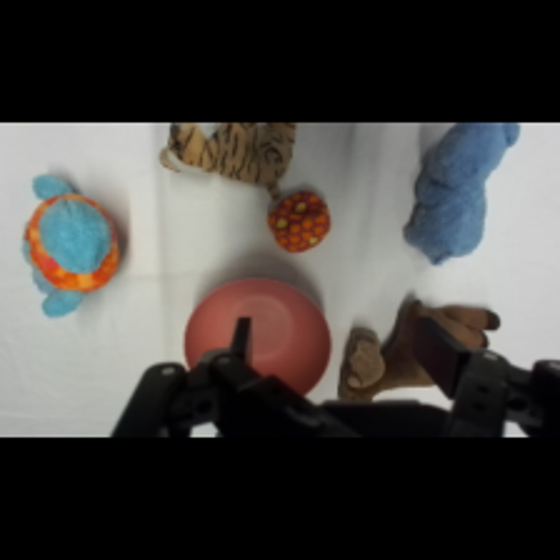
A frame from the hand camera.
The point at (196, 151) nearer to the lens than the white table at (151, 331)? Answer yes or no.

yes

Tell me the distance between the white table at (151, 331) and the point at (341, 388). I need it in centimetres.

27.6 centimetres

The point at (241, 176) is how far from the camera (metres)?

0.329 metres

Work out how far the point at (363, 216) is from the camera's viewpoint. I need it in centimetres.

37.9 centimetres

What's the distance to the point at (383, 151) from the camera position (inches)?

14.1 inches

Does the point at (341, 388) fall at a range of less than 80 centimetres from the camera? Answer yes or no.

yes

